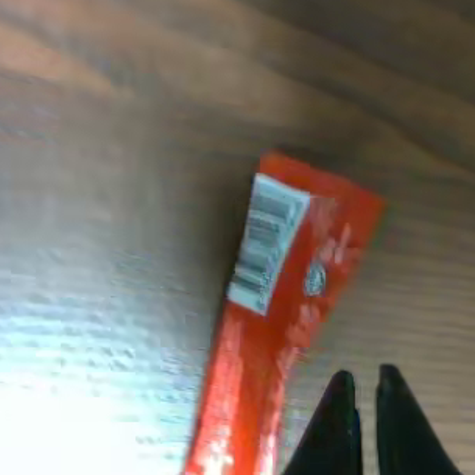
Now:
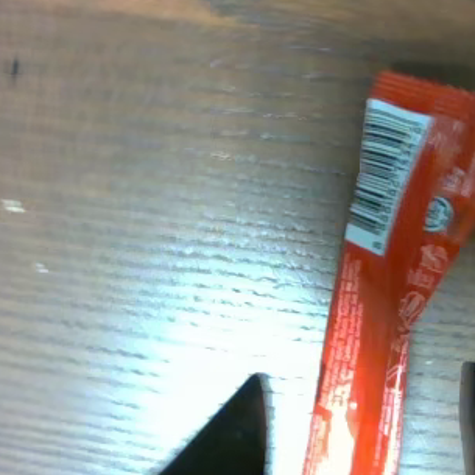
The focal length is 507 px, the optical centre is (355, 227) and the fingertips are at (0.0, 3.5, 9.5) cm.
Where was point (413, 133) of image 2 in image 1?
[295, 207]
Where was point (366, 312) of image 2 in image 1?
[246, 368]
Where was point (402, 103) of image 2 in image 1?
[287, 181]
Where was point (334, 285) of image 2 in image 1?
[210, 343]
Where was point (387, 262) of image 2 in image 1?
[267, 321]
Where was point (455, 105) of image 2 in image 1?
[331, 187]
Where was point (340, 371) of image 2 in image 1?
[217, 427]
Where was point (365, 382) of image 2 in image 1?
[241, 434]
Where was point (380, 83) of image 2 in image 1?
[268, 162]
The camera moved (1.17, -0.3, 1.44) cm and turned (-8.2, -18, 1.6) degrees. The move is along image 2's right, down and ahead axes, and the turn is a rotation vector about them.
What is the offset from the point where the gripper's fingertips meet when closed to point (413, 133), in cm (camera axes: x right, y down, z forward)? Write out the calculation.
In image 1: (295, 207)
Lens distortion: small
With the camera's turn undone = (295, 207) rotated by (8.2, 18, -1.6) degrees = (455, 132)
Parallax in x = 455 - 413 = 42 px
Pixels from centre = 455 - 355 = 100 px
Depth = (focal length · move right - pixels from centre · move ahead) / parallax = (507 · 1.17 - 100 · 1.44) / 42 = (593.19 - 144) / 42 = 449.19 / 42 = 10.7 cm
Right of the camera = (x - centre x) · depth / focal length = (413 - 355) · 10.7 / 507 = 1.2 cm
Down from the camera = (y - centre y) · depth / focal length = (133 - 227) · 10.7 / 507 = -2.0 cm
From the fingertips = (right, down, depth) - fingertips = (1.2, -2.0, 10.7) - (0.0, 3.5, 9.5) = (1.2, -5.5, 1.2) cm
Would the fingertips close on that exact spot? no
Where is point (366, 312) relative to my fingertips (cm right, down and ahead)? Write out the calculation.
In image 1: (246, 368)
Lens distortion: small
With the camera's turn undone = (246, 368) rotated by (8.2, 18, -1.6) degrees = (411, 291)
Parallax in x = 411 - 366 = 45 px
Pixels from centre = 411 - 355 = 56 px
Depth = (focal length · move right - pixels from centre · move ahead) / parallax = (507 · 1.17 - 56 · 1.44) / 45 = (593.19 - 80.64) / 45 = 512.55 / 45 = 11.4 cm
Right of the camera = (x - centre x) · depth / focal length = (366 - 355) · 11.4 / 507 = 0.2 cm
Down from the camera = (y - centre y) · depth / focal length = (312 - 227) · 11.4 / 507 = 1.9 cm
From the fingertips = (right, down, depth) - fingertips = (0.2, 1.9, 11.4) - (0.0, 3.5, 9.5) = (0.2, -1.6, 1.9) cm
Would the fingertips close on that exact spot? no
